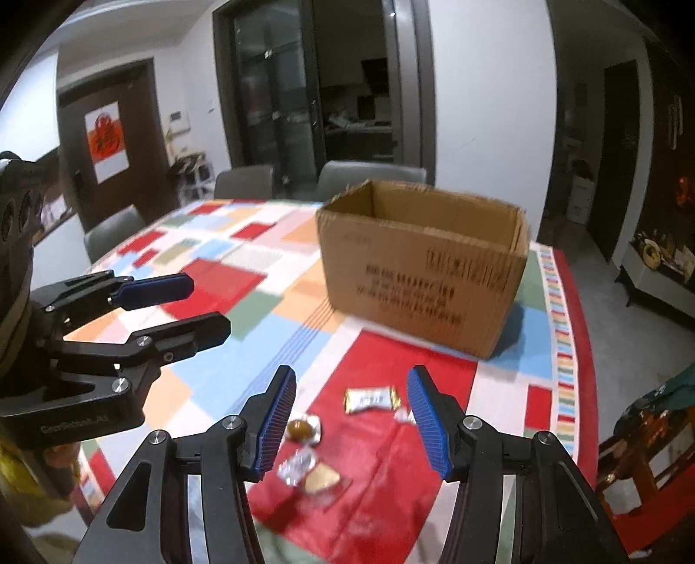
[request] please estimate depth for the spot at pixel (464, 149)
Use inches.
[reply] The camera is 42.3 inches from the spot at pixel (464, 149).
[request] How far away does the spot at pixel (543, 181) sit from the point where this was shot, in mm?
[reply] The depth is 954 millimetres.
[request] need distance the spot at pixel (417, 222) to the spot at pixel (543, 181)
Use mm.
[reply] Best guess: 1096 millimetres.
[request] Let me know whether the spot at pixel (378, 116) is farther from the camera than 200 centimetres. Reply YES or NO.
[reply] YES
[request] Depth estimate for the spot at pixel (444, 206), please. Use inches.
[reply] That's 13.7 inches.
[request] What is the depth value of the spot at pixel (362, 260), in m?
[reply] About 0.300 metres.
